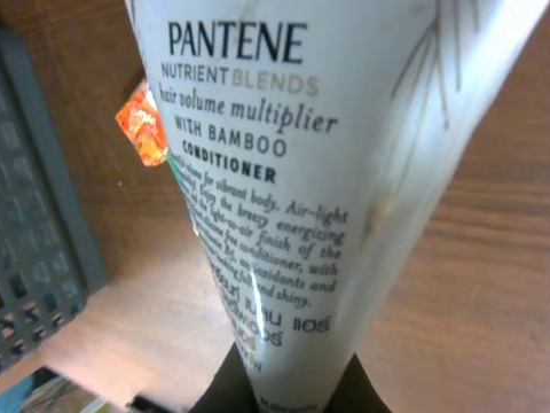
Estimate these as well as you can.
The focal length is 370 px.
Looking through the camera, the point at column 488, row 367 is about 9.5in away.
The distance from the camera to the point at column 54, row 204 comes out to 16.9in.
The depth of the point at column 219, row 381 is 2.6in.
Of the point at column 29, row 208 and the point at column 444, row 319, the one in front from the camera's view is the point at column 444, row 319.
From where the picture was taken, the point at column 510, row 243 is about 8.1in away.
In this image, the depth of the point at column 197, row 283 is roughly 15.1in.
